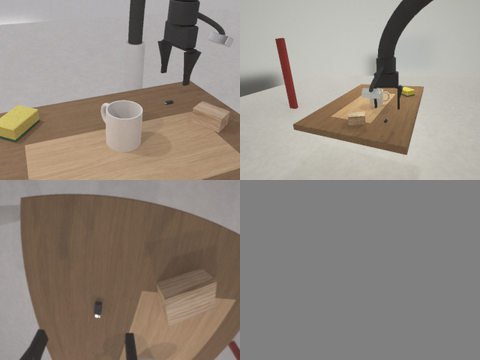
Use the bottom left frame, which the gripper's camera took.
Given the spot at (44, 307) and the spot at (47, 215), the farther one from the lens is the spot at (44, 307).
The distance from the camera to the plug near (98, 309) is 7 in.
The depth of the block near (186, 295) is 6 in.
The distance separating the plug near (98, 309) and the block near (186, 295) is roughly 5 in.
The spot at (208, 356) is at a depth of 12 in.
distance from the spot at (208, 356) to the spot at (155, 266) is roughly 15 in
In this image, the depth of the spot at (155, 266) is roughly 7 in.
